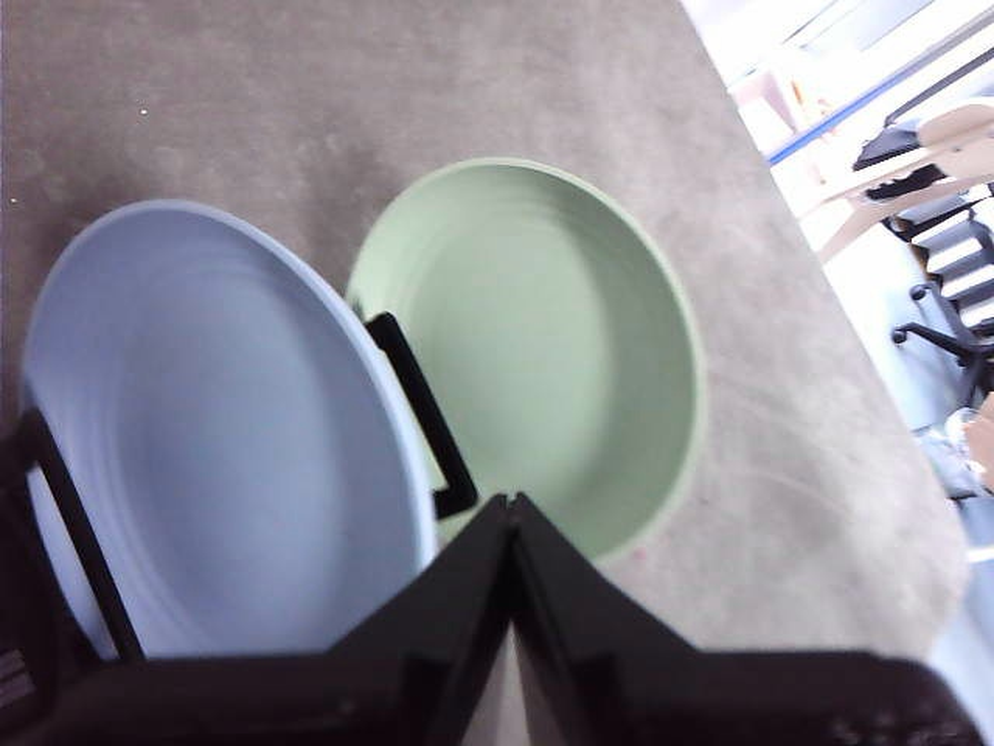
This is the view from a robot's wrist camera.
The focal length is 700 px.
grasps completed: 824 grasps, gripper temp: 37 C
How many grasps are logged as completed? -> 824 grasps
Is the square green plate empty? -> Yes, but it's round, not square.
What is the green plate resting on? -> The green plate is on a greyish tabletop.
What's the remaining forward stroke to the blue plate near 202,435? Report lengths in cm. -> approximately 13.7 cm
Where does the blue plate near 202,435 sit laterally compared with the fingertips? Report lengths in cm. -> 11.6 cm left
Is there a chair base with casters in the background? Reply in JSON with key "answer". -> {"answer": "yes"}
